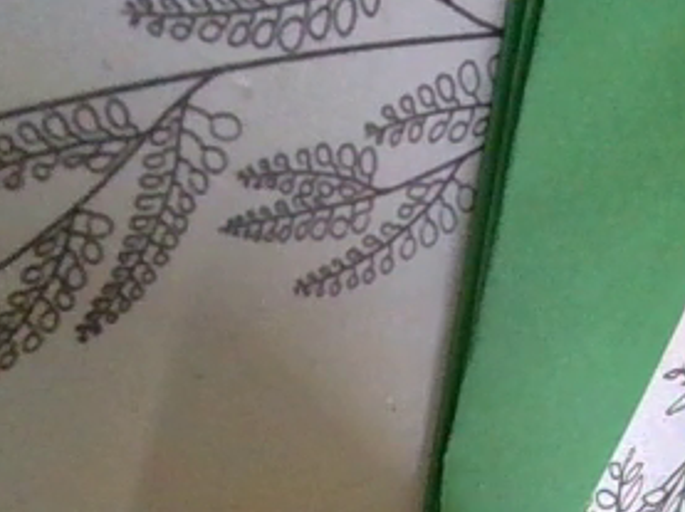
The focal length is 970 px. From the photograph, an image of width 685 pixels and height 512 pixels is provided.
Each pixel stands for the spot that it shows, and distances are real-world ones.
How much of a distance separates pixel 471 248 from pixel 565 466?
0.095ft

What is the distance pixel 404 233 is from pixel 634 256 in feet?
0.10

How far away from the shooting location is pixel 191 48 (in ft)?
0.21

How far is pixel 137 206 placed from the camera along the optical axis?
6.4 cm

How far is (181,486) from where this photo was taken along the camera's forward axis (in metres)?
0.07

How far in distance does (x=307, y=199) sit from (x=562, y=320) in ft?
0.10

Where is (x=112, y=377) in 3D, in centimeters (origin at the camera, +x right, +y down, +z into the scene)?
(-1.5, 0.8, 6.6)

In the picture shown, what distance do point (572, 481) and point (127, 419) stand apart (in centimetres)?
5.1

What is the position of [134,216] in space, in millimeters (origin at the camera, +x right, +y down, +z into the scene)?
(-13, -3, 64)

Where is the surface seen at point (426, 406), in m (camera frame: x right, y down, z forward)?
(0.007, 0.013, 0.084)

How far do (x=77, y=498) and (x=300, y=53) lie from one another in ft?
0.11

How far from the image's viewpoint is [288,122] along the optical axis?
0.07 m

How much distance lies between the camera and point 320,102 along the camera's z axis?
0.228 ft

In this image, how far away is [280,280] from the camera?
7.1 cm

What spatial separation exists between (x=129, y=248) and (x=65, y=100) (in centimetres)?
1.0

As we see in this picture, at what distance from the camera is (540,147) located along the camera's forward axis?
0.08 meters

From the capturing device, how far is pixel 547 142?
0.08 metres

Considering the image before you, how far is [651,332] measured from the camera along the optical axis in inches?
3.93
